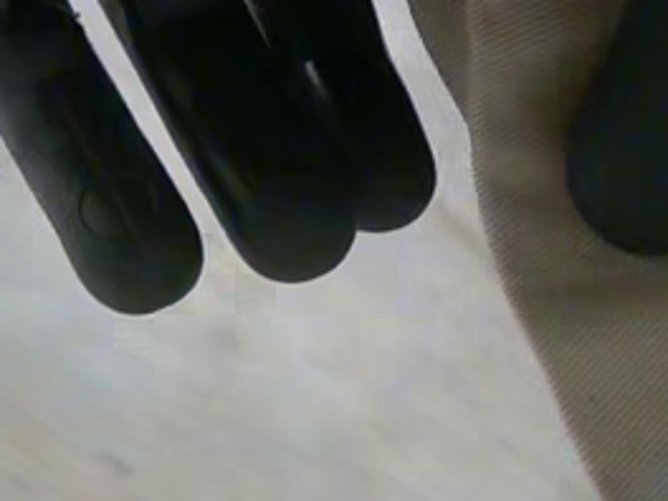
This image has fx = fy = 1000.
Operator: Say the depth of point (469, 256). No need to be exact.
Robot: about 0.64 m
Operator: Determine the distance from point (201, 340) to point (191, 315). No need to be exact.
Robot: about 0.02 m
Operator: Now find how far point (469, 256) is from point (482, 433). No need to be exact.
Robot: about 0.12 m
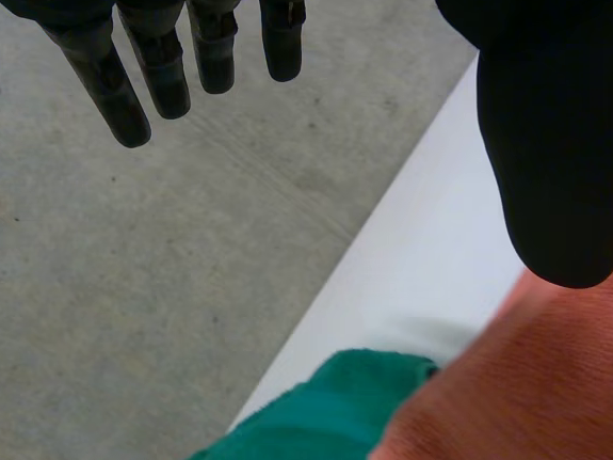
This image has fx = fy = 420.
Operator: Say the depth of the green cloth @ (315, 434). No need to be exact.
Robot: about 0.29 m
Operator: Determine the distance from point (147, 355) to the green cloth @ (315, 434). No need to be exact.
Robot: about 0.33 m
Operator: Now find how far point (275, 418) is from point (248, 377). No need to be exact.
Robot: about 0.26 m
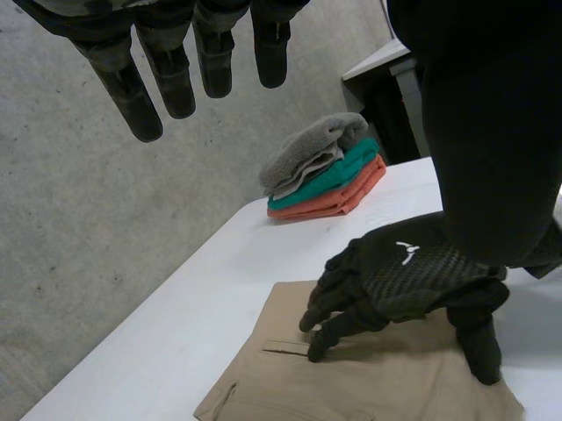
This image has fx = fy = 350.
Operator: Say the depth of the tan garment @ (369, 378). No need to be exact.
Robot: about 0.30 m
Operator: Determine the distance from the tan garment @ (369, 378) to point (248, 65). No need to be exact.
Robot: about 1.08 m
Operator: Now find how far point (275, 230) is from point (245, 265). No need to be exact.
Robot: about 0.12 m
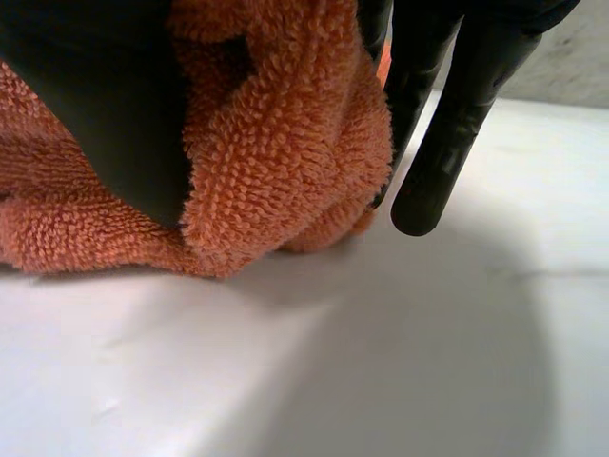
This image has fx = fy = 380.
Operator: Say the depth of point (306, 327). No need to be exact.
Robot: about 0.10 m
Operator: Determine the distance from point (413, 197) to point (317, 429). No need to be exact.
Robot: about 0.08 m
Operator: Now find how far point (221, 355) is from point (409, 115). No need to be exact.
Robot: about 0.10 m
